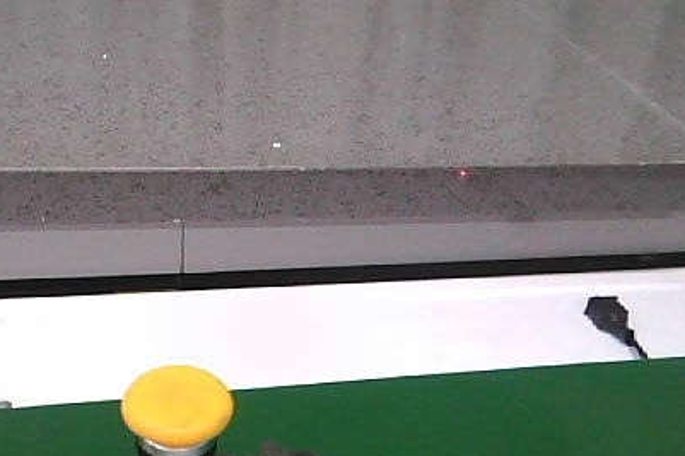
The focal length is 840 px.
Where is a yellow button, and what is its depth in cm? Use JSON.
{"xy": [176, 407], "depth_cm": 29.6}
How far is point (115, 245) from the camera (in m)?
0.564
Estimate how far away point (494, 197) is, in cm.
58.3
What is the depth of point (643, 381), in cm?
43.9
